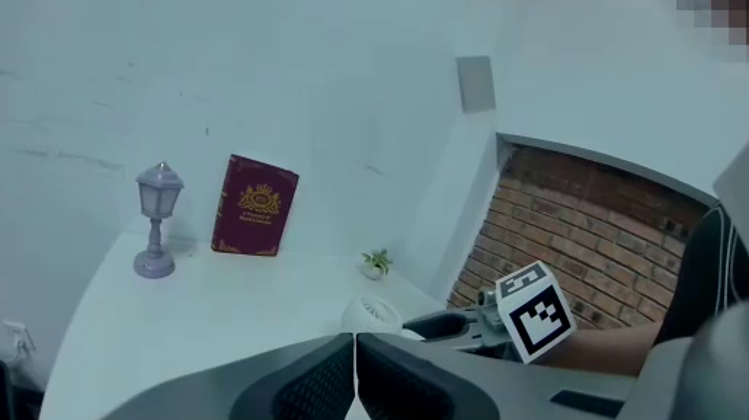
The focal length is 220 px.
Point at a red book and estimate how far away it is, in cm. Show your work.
Pixel: (256, 195)
Endpoints: (220, 201), (285, 218)
Size in pixels = √((285 - 220)² + (218 - 201)²) = 67 px
Real size ≈ 15.4 cm
Depth = focal length × real size / size in pixels = 220 × 15.4 / 67 = 50.6 cm
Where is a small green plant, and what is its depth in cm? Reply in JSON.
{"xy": [375, 259], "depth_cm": 61.9}
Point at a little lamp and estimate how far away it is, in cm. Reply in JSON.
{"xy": [160, 183], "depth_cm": 26.2}
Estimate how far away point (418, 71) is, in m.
0.63
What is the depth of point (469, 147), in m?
0.80
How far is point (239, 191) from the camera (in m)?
0.45
